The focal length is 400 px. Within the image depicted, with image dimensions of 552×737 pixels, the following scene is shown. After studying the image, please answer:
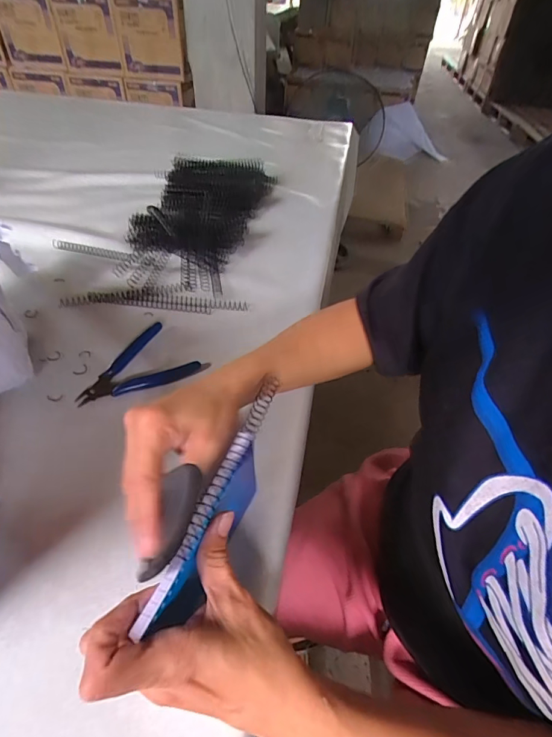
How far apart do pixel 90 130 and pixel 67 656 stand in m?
1.067

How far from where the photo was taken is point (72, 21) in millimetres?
1544

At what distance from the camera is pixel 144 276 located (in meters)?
0.550

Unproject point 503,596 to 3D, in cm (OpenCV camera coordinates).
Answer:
(13.7, 13.7, 24.4)

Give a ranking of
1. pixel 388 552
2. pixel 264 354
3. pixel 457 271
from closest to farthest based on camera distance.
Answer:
pixel 457 271, pixel 264 354, pixel 388 552

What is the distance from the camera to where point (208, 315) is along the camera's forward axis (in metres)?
0.505

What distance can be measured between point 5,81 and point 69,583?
7.423ft

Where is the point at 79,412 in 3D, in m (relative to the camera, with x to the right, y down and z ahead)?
(-0.192, 0.043, 0.395)

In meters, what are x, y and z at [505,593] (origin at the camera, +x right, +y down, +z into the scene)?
(0.138, 0.135, 0.243)

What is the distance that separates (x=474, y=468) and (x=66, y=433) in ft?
1.136

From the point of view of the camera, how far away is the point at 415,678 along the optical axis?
0.360 m

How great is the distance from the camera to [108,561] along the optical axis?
0.297 meters

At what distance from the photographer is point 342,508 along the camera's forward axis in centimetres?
48.2

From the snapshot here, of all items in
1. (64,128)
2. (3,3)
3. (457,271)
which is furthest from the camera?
(3,3)

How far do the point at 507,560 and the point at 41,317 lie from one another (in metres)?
0.525

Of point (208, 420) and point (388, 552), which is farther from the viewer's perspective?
point (388, 552)

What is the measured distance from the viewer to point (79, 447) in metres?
0.367

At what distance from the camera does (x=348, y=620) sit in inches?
17.13

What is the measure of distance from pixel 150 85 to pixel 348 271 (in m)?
1.223

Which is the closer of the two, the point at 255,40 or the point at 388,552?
the point at 388,552

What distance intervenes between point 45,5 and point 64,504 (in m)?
1.984

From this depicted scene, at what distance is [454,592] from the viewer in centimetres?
29.3

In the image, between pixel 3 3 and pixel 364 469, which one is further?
pixel 3 3
